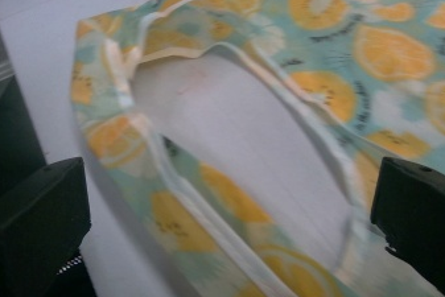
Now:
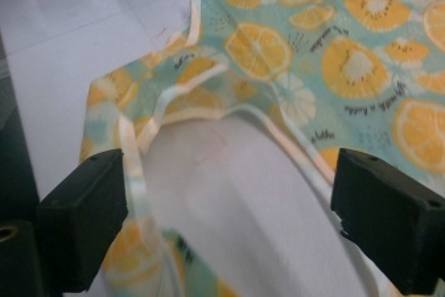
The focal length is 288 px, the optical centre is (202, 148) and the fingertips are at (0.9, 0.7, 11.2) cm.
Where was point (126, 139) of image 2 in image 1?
[113, 57]
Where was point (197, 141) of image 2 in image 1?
[178, 77]
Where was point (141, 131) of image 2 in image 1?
[126, 58]
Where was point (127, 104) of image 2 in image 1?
[112, 33]
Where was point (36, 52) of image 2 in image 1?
[25, 16]
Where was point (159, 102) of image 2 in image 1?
[140, 26]
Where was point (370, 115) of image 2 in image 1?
[332, 41]
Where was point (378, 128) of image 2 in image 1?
[340, 51]
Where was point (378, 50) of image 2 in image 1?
out of view
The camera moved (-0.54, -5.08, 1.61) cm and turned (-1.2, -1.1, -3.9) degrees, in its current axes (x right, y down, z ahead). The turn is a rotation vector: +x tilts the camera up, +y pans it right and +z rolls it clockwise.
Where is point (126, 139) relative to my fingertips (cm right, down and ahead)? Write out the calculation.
Match in image 1: (113, 57)
Lens distortion: small
Corrected for the turn = (113, 57) rotated by (1.2, 1.1, 3.9) degrees = (125, 45)
Disparity in y = 45 - 139 = -94 px
Pixels from centre = 45 - 148 = -103 px
Depth = (focal length · move down - pixels from centre · move ahead) / disparity = (288 · (-5.08) - (-103) · 1.61) / (-94) = (-1463.04 - (-165.83)) / (-94) = -1297.21 / (-94) = 13.8 cm
Right of the camera = (x - centre x) · depth / focal length = (126 - 202) · 13.8 / 288 = -3.6 cm
Down from the camera = (y - centre y) · depth / focal length = (139 - 148) · 13.8 / 288 = -0.4 cm
Offset = (right, down, depth) - fingertips = (-3.6, -0.4, 13.8) - (0.9, 0.7, 11.2) = (-4.5, -1.1, 2.6) cm
Would the fingertips close on that exact spot? no
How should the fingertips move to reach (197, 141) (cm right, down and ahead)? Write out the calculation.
Match in image 1: (178, 77)
Lens distortion: small
Corrected for the turn = (178, 77) rotated by (1.2, 1.1, 3.9) degrees = (189, 69)
Disparity in y = 69 - 141 = -72 px
Pixels from centre = 69 - 148 = -79 px
Depth = (focal length · move down - pixels from centre · move ahead) / disparity = (288 · (-5.08) - (-79) · 1.61) / (-72) = (-1463.04 - (-127.19)) / (-72) = -1335.85 / (-72) = 18.6 cm
Right of the camera = (x - centre x) · depth / focal length = (197 - 202) · 18.6 / 288 = -0.3 cm
Down from the camera = (y - centre y) · depth / focal length = (141 - 148) · 18.6 / 288 = -0.5 cm
Offset = (right, down, depth) - fingertips = (-0.3, -0.5, 18.6) - (0.9, 0.7, 11.2) = (-1.2, -1.2, 7.4) cm
Would the fingertips close on that exact spot? no
